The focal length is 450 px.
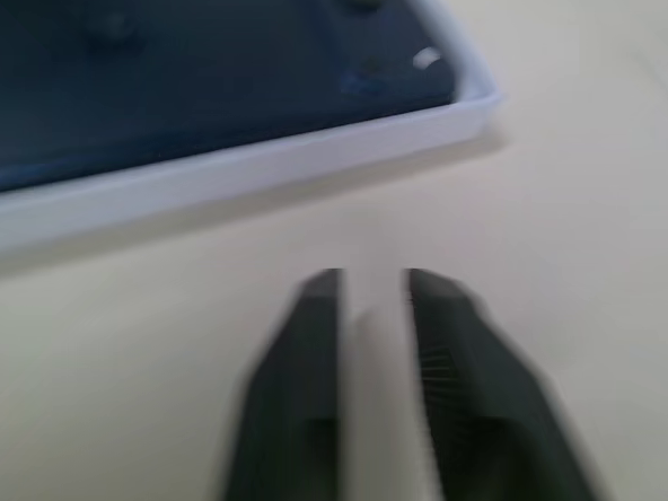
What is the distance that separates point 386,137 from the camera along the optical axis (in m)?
0.127

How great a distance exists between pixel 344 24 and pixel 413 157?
1.78 inches

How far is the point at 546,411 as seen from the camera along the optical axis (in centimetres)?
6.4

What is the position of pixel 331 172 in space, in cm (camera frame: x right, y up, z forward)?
(-0.1, 2.3, 12.8)

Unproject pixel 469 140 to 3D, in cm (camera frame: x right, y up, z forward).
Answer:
(4.4, 3.6, 14.5)

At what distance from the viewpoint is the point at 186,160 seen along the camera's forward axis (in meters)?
0.107

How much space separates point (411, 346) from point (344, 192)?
53mm

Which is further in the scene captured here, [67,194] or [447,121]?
[447,121]

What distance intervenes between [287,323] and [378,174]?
0.069 m

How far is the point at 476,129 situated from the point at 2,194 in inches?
5.09

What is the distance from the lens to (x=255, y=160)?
0.113 metres

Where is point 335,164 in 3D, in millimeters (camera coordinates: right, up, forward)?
(1, 25, 127)

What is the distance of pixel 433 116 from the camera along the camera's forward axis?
13.0 centimetres

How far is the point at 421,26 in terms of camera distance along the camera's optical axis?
14.1 cm

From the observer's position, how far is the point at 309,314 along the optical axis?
0.251ft

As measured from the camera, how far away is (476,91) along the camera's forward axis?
0.461 ft

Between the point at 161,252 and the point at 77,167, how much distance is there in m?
0.026

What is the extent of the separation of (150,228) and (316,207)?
43 millimetres

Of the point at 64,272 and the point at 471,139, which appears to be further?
the point at 471,139

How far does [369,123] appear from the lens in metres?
0.123
